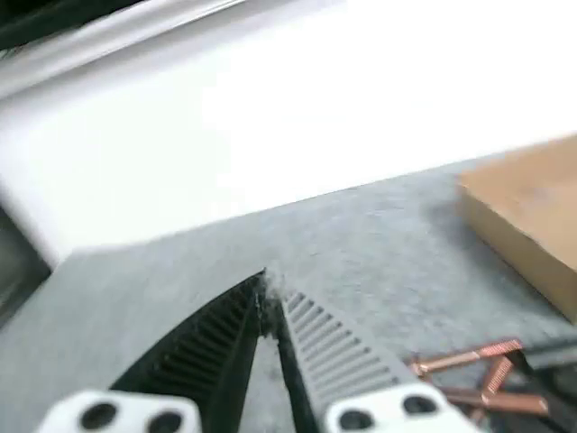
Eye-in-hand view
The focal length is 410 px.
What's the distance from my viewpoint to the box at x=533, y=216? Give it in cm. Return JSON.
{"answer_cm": 36.7}
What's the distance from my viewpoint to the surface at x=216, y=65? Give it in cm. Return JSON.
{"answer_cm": 46.3}
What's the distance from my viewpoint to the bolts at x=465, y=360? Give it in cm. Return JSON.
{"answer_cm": 26.9}
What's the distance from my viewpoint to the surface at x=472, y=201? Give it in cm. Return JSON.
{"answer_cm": 35.9}
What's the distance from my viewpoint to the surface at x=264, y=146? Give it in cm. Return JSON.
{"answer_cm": 51.3}
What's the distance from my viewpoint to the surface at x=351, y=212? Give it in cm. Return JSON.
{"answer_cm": 47.1}
